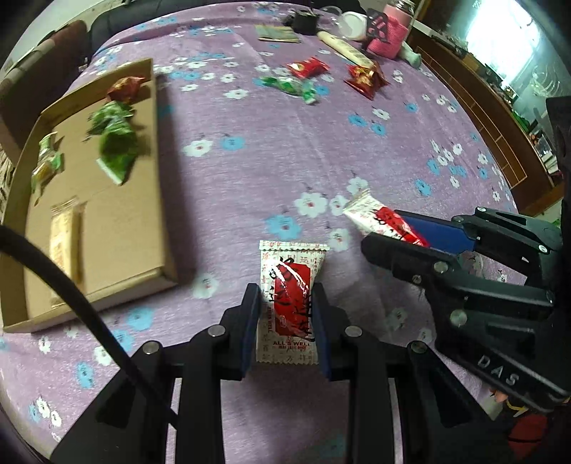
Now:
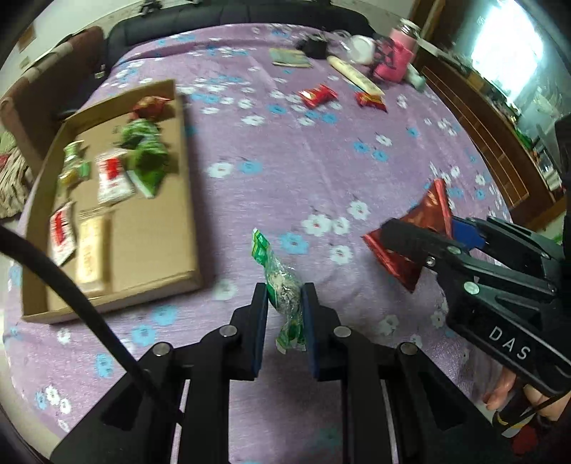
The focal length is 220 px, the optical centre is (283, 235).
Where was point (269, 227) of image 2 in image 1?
[256, 210]
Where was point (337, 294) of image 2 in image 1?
[338, 285]
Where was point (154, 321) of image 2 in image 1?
[130, 325]
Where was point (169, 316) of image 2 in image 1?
[145, 319]
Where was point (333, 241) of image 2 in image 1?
[330, 223]
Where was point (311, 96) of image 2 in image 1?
[300, 68]
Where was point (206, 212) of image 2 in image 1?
[182, 196]
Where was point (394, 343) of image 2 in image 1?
[404, 341]
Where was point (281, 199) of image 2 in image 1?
[269, 177]
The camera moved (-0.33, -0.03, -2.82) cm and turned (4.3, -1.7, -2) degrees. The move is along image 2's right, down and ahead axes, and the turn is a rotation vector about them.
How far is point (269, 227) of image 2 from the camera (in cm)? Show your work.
In image 1: (256, 210)
Lens distortion: small
With the camera's turn undone = (256, 210) rotated by (-4.3, 1.7, 2) degrees = (263, 226)
Parallax in x = 263 - 269 = -6 px, too small to triangulate
Depth by eye ≈ 19.1 cm
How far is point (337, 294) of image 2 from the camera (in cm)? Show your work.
In image 1: (338, 285)
Lens distortion: small
With the camera's turn undone = (338, 285) rotated by (-4.3, 1.7, 2) degrees = (344, 305)
Parallax in y = 305 - 294 = 11 px
Pixels from centre = 305 - 235 = 70 px
Depth = (focal length × move down - pixels from centre × move ahead) / parallax = (220 × (-0.03) - 70 × (-2.82)) / 11 = (-6.6 - (-197.4)) / 11 = 190.8 / 11 = 17.3 cm
